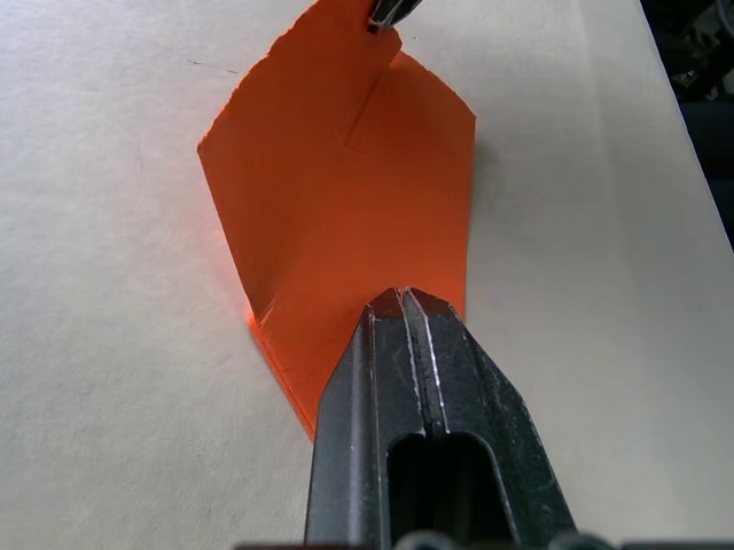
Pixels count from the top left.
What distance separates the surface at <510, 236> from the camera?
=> 13.7 cm.
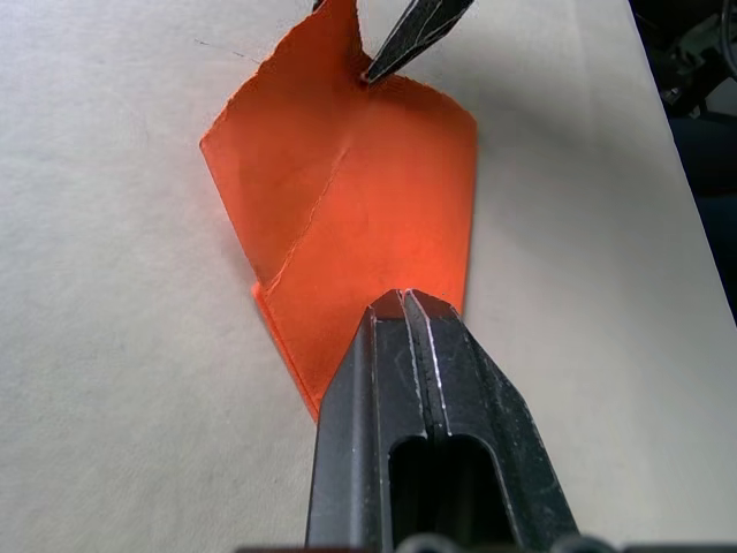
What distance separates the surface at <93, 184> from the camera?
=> 10.3 cm.
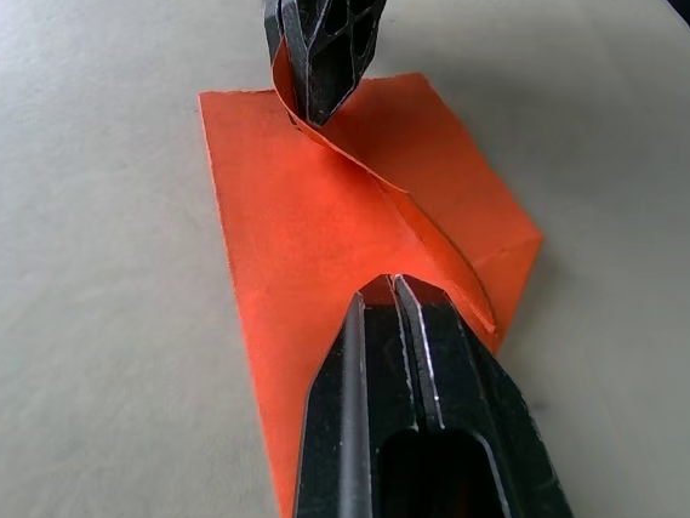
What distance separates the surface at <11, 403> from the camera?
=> 9.1 cm.
